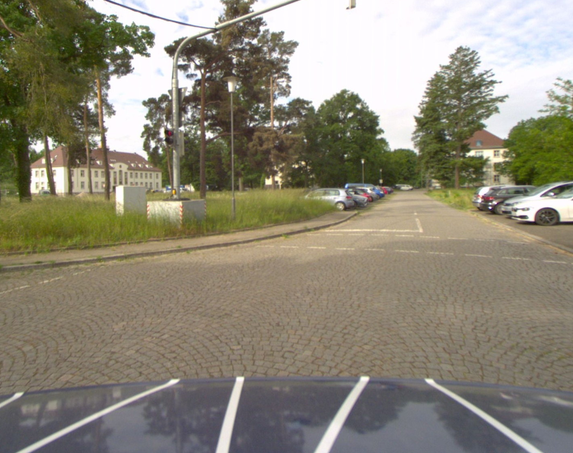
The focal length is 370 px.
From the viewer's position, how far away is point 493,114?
72594 millimetres

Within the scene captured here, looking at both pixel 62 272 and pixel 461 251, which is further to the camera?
pixel 461 251

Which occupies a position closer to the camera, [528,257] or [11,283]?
[11,283]

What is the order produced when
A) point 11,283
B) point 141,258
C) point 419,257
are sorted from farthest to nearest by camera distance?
point 419,257, point 141,258, point 11,283

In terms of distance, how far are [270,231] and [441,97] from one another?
7725 cm

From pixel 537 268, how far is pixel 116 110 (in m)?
48.7

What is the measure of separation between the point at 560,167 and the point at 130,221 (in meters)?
25.2

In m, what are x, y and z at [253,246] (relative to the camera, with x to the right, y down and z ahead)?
(-1.11, 0.58, 11.14)

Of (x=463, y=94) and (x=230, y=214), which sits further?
(x=463, y=94)

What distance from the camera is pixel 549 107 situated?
71.2 ft

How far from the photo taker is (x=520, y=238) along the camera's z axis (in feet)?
44.9

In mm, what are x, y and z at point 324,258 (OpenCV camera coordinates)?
(841, 751, 9387)

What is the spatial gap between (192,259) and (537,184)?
24.0m

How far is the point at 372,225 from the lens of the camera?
1703 centimetres

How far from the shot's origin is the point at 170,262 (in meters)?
8.64

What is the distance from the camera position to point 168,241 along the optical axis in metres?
10.6

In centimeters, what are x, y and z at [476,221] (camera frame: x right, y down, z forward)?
(882, -31, 1897)

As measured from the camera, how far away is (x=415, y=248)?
1076 cm

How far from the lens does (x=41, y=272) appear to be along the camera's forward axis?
7.38 m

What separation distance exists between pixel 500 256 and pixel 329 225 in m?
7.34

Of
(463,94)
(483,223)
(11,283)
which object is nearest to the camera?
(11,283)

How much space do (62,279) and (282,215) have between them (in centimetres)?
1013

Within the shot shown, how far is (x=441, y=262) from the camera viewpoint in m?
8.89
